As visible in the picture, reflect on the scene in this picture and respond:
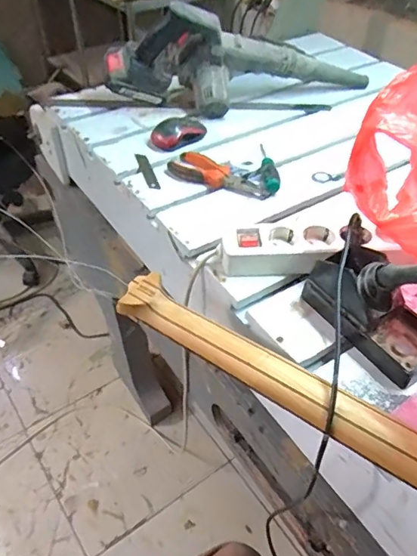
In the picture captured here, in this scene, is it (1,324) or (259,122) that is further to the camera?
(1,324)

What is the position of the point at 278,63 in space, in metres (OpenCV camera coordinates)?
(0.123, -0.375, 0.836)

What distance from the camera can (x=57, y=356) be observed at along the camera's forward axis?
1457mm

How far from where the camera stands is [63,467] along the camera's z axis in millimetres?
1208

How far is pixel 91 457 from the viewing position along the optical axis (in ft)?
4.02

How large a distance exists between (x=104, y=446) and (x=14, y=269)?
2.451ft

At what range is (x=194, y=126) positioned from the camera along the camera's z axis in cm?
78.8

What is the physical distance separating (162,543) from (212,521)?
12.7cm

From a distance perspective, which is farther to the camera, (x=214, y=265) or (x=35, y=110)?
(x=35, y=110)

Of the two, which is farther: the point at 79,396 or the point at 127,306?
the point at 79,396

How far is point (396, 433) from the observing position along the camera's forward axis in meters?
0.39

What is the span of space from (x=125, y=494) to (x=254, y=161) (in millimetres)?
865

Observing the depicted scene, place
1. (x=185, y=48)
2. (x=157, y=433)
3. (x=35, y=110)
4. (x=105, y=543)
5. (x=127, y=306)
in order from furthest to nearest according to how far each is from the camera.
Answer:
(x=157, y=433), (x=105, y=543), (x=35, y=110), (x=185, y=48), (x=127, y=306)

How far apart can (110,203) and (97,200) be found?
4.9cm

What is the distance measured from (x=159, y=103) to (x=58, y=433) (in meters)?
0.90

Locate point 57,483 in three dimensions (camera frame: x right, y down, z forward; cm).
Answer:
(-38.0, 51.5, 118.3)

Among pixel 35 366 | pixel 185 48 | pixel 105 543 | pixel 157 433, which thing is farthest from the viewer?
pixel 35 366

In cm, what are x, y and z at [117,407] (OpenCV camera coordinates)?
(-25.8, 36.7, 133.7)

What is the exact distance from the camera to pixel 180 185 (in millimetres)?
701

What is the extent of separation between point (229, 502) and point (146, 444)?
264mm

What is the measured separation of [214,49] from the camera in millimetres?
786

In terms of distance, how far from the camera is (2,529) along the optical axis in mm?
1101

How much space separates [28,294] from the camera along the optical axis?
1.62m
